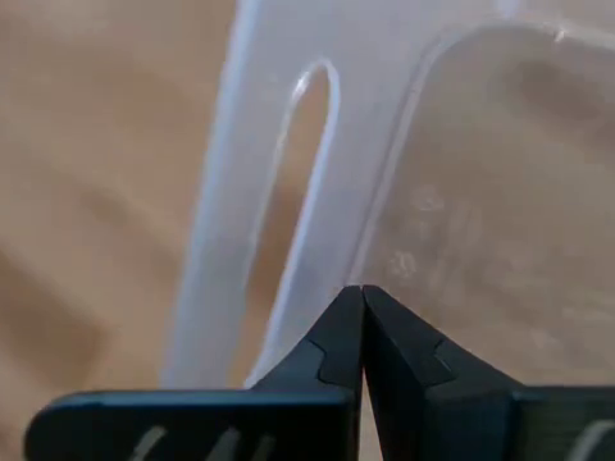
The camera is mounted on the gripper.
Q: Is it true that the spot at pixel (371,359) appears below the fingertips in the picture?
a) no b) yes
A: b
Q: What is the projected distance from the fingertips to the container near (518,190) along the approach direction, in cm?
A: 1.4 cm
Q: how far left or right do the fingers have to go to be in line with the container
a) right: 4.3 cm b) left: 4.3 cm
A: a
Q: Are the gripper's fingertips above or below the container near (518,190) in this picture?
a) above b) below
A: b
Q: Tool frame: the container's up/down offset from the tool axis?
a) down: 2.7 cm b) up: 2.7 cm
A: b
